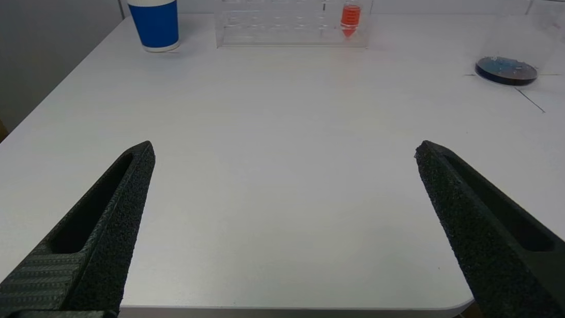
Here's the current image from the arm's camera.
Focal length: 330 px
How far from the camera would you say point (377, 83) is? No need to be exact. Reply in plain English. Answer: Around 446 millimeters.
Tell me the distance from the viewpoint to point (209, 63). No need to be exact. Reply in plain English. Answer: Point (209, 63) sits about 483 millimeters away.
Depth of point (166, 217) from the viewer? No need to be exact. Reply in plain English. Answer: I'd estimate 263 millimeters.
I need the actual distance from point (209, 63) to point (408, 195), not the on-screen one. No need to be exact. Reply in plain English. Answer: ~334 millimeters
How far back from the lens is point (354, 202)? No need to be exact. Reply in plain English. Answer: Depth: 284 millimeters.
